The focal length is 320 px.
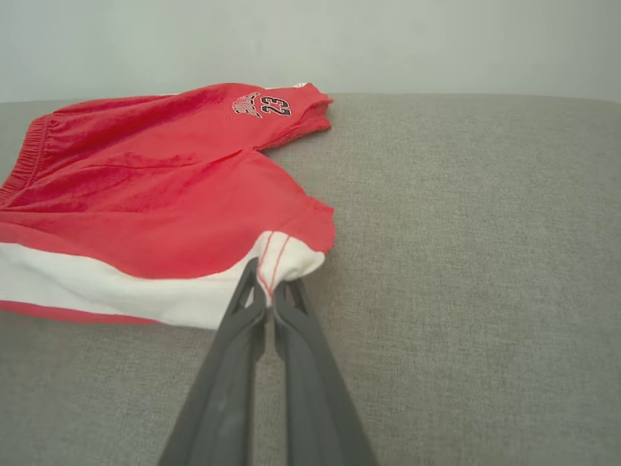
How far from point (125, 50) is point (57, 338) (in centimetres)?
54.0

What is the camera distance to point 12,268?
18.0 centimetres

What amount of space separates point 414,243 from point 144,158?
249 millimetres

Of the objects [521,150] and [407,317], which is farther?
[521,150]

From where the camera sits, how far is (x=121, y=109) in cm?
32.3

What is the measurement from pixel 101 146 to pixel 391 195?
28.9 cm

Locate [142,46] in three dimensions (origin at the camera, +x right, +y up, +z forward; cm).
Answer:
(-28.4, 31.8, 53.0)

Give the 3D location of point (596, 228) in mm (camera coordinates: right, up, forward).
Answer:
(200, 3, 234)

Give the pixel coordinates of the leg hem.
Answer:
(270, 284)

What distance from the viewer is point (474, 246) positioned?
0.736 ft

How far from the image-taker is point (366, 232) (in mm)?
236

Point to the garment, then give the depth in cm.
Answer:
[137, 175], 28.2 cm

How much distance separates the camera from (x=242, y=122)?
322mm

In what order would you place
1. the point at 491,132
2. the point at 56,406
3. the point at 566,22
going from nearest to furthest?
the point at 56,406
the point at 491,132
the point at 566,22

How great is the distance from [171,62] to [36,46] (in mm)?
275

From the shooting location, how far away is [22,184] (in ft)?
0.875

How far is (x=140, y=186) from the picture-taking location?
269mm

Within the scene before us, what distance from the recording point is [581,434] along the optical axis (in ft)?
0.510

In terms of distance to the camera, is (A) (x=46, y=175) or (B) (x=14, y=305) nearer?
(B) (x=14, y=305)
